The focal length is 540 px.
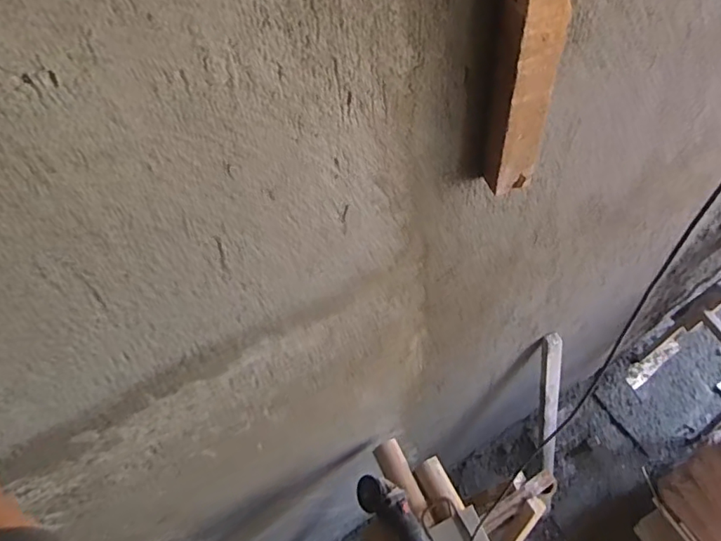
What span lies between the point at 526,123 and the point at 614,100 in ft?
0.770

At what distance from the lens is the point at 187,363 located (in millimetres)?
789

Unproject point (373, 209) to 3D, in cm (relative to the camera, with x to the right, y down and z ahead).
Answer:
(2.0, -7.8, 69.4)

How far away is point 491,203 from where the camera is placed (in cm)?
80.5

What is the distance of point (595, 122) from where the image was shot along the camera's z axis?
77.9 centimetres

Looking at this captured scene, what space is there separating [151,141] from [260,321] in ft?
1.128

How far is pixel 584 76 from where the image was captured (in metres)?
0.676

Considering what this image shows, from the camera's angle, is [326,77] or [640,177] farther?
[640,177]

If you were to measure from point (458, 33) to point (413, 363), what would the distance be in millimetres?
812

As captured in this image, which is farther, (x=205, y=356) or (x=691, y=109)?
(x=691, y=109)

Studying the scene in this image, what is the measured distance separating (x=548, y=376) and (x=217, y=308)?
1.276 m

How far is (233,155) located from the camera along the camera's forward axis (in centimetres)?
53.7

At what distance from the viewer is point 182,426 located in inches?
36.74

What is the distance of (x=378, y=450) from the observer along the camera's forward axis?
1.471m

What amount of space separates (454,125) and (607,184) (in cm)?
47.3

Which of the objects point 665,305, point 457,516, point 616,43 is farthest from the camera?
point 665,305

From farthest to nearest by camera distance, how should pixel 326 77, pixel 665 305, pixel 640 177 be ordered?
pixel 665 305, pixel 640 177, pixel 326 77

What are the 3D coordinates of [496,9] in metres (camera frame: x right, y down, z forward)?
(0.135, -0.258, 0.518)

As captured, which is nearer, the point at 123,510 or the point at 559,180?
the point at 559,180

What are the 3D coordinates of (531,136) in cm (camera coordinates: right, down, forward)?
(21.1, -16.6, 64.4)

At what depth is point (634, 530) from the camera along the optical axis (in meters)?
2.387

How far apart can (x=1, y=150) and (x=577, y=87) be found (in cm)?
61.3

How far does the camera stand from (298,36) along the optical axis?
46.4cm
